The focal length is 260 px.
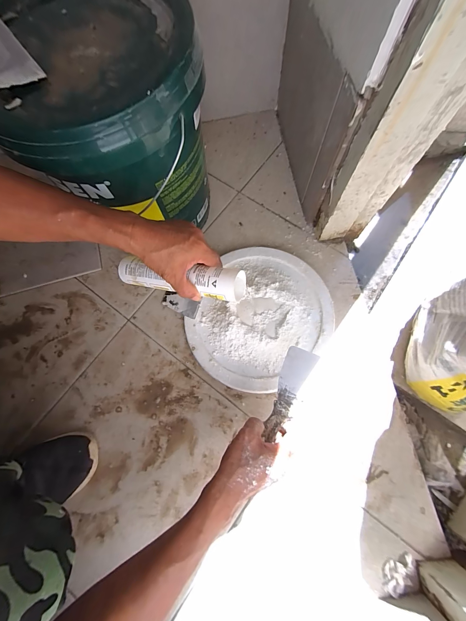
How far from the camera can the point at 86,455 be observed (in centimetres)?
45.8

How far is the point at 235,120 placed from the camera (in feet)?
2.32

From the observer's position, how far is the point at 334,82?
39.4 cm

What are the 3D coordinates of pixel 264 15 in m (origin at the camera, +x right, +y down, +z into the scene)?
(0.064, -0.600, 0.523)

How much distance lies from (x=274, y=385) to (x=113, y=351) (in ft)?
1.12

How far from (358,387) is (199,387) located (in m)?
0.32

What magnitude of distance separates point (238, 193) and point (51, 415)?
645mm

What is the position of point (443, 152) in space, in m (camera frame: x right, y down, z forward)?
(0.614, -0.461, 0.749)

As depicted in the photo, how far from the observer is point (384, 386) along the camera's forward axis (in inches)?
20.07

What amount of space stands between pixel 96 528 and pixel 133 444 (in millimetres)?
150

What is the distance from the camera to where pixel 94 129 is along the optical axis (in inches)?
10.82

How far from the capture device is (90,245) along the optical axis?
0.61m

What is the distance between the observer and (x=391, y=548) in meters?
0.43

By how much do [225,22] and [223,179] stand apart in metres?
0.29

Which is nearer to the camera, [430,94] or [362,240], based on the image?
[430,94]

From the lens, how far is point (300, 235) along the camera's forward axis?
60.1 centimetres

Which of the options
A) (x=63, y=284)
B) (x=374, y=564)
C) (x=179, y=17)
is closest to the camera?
(x=179, y=17)

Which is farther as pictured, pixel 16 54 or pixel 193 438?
pixel 193 438

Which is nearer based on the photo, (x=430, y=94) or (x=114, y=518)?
(x=430, y=94)

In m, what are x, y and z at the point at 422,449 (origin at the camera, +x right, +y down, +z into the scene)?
(0.353, 0.258, 0.477)

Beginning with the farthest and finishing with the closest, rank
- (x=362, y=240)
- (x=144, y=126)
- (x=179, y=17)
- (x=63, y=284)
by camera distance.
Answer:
(x=362, y=240) > (x=63, y=284) > (x=179, y=17) > (x=144, y=126)

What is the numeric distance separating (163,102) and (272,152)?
1.493ft

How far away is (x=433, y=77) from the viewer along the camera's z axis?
27.8 cm
